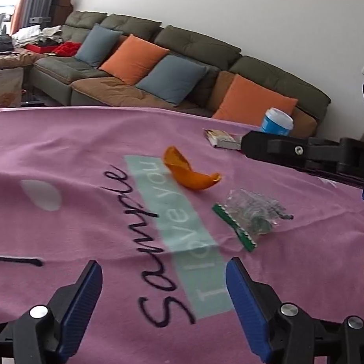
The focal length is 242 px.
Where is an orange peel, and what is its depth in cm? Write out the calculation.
Location: (187, 170)
Endpoints: (162, 156), (211, 186)
Span in the image = √((211 - 162)² + (186 - 156)²) = 57 px
Real span ≈ 6.1 cm
Depth = focal length × real span / span in the image = 242 × 6.1 / 57 = 25.9 cm
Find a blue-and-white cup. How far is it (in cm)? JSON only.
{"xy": [277, 120], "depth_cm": 39.3}
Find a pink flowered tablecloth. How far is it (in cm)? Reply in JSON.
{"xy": [3, 202], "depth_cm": 16.0}
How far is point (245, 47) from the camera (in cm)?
139.7
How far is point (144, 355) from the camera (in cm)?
11.8
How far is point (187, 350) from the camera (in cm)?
12.7
